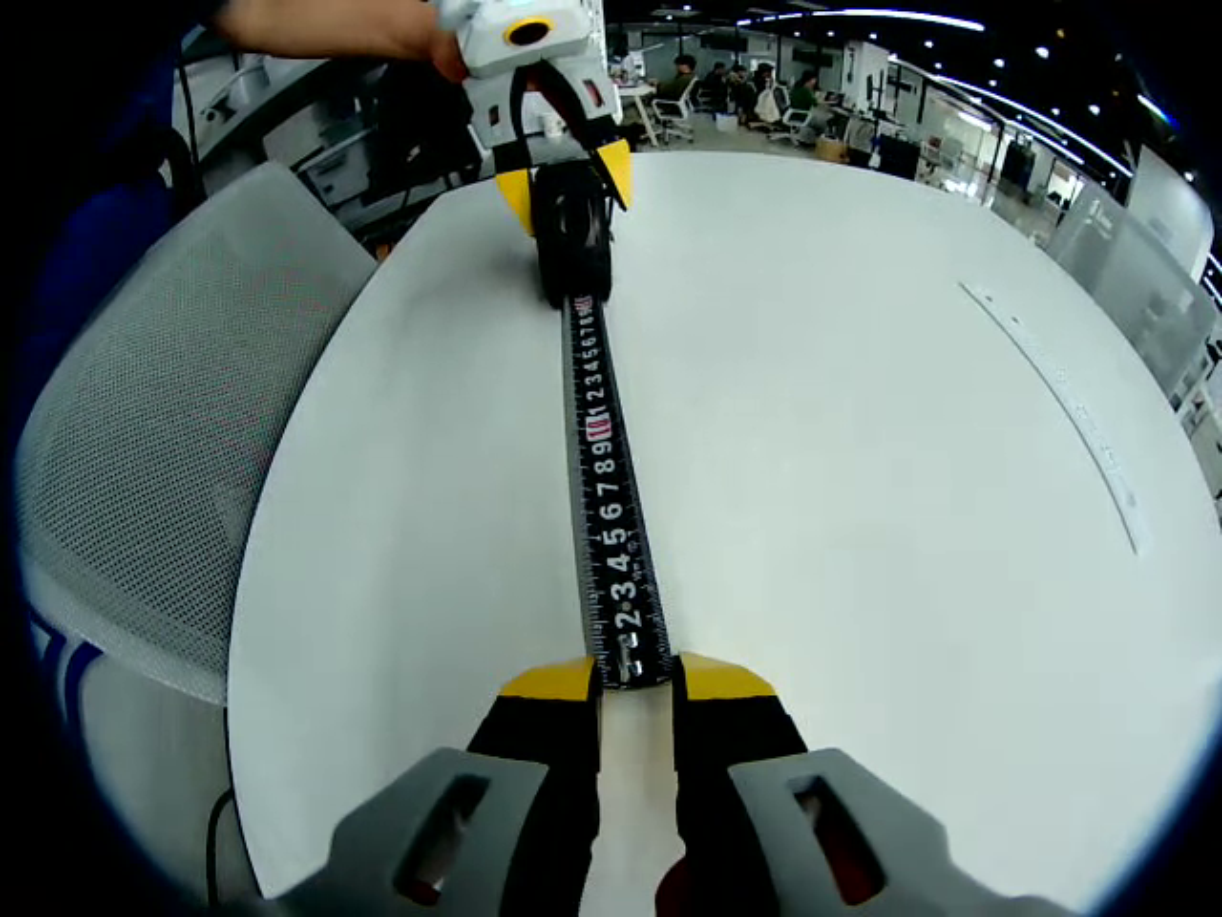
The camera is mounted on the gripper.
[INFO] the tape measure at <621, 602> width estimate: 2.5 cm.
